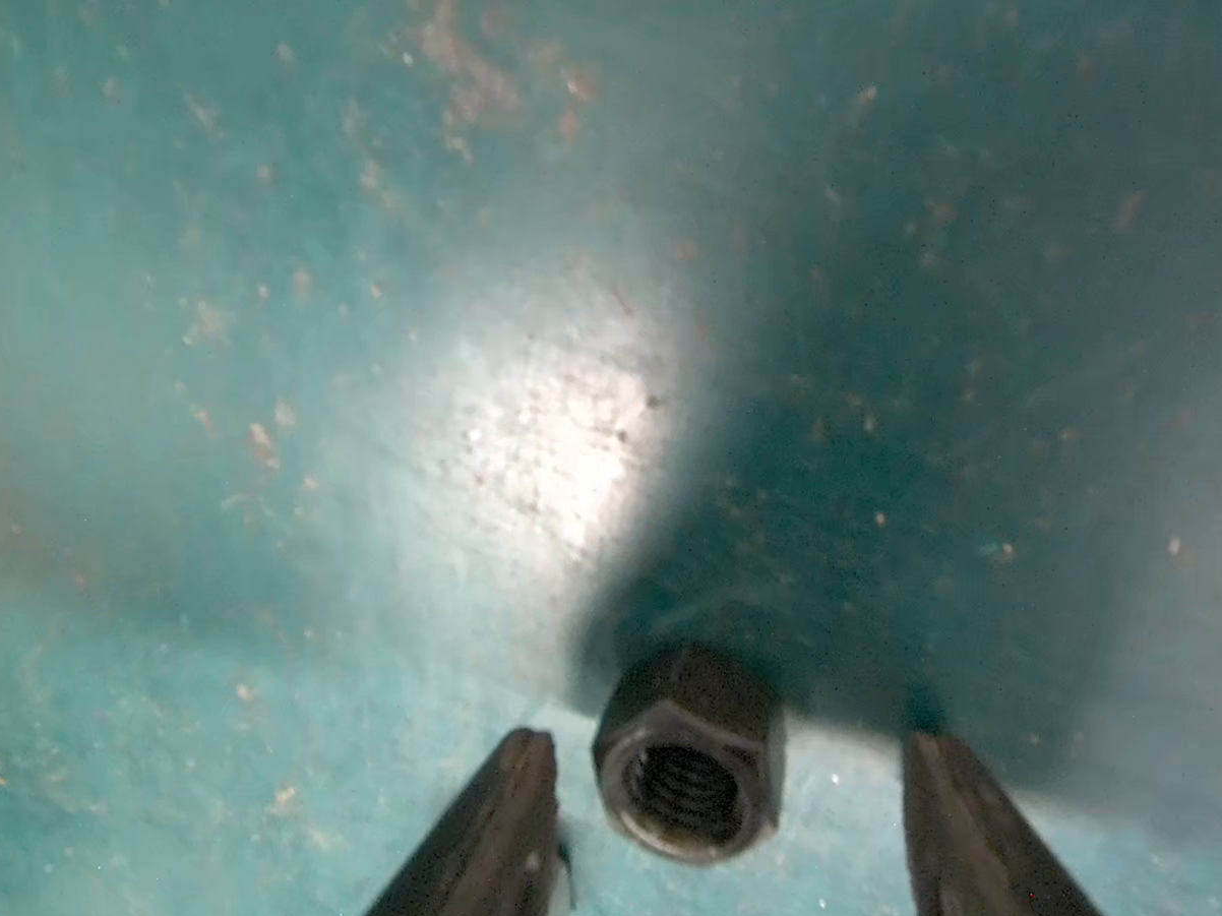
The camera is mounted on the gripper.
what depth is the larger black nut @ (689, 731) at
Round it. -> 0.09 m, roughly.
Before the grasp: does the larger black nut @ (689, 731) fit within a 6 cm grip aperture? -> yep
